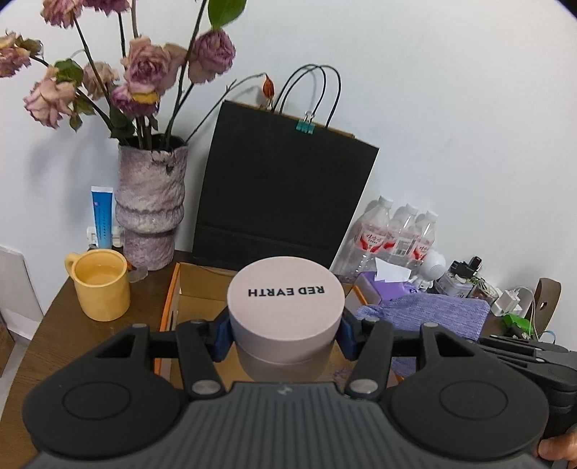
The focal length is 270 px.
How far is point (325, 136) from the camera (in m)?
0.380
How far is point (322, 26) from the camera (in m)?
0.372
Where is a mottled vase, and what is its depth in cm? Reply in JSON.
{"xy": [149, 196], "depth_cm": 38.3}
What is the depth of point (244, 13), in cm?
34.6
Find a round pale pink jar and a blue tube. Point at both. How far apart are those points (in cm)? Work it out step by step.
Round pale pink jar: at (285, 303), depth ≈ 11.3 cm
Blue tube: at (101, 194), depth ≈ 39.8 cm
Offset across the image ≈ 35.2 cm
Depth offset = 39.8 - 11.3 = 28.5 cm
Total distance = sqrt(offset across the image^2 + depth offset^2) = sqrt(35.2^2 + 28.5^2) = 45.3 cm
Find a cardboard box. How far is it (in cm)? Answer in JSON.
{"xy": [197, 292], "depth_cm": 44.6}
